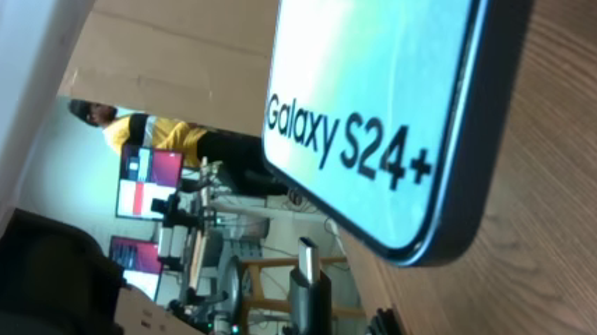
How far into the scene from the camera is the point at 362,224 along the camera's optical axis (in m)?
0.068

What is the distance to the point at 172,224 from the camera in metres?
2.907

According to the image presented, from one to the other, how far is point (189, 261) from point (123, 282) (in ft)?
8.516

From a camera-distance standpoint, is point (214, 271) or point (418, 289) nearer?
point (418, 289)

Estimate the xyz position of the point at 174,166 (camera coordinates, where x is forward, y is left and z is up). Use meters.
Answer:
(3.008, 0.803, 0.000)

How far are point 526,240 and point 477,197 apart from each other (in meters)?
0.363

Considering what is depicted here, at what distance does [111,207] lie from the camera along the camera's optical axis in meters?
3.781

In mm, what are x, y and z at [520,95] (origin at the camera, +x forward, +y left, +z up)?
(405, -203, 66)

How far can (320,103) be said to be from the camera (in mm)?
88

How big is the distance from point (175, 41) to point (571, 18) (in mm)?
539

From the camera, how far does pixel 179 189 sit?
305.8 centimetres

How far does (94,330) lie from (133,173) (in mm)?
2897

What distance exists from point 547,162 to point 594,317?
127 mm

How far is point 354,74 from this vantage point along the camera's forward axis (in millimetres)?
76

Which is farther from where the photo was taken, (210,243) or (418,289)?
(210,243)

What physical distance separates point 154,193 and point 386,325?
274.6 cm

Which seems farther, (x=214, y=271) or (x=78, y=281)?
(x=214, y=271)

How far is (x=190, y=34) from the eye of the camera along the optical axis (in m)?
0.705

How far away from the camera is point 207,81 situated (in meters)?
0.734

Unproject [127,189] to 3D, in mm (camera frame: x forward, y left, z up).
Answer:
(3041, 1113, -146)

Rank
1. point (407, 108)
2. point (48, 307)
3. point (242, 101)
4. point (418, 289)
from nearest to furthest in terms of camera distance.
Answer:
point (407, 108), point (48, 307), point (418, 289), point (242, 101)

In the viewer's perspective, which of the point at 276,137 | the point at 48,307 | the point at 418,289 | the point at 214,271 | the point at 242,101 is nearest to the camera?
the point at 276,137

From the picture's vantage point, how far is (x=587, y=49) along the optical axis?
345mm
